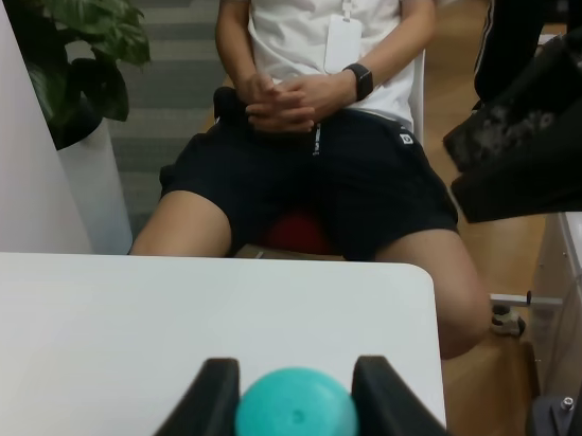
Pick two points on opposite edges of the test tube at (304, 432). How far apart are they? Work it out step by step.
Actual span ~ 2.0 cm
Edge pixels: (235, 432), (357, 432)
Apparent span = 357 - 235 = 122 px
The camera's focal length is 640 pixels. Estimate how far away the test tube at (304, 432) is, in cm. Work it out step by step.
Distance from the camera = focal length * actual span / apparent span = 640 * 2.0 / 122 = 10.5 cm
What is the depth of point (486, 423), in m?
1.416
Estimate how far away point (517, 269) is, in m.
1.788
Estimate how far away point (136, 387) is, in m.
0.535
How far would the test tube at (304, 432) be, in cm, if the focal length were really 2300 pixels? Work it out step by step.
Distance from the camera = focal length * actual span / apparent span = 2300 * 2.0 / 122 = 37.7 cm
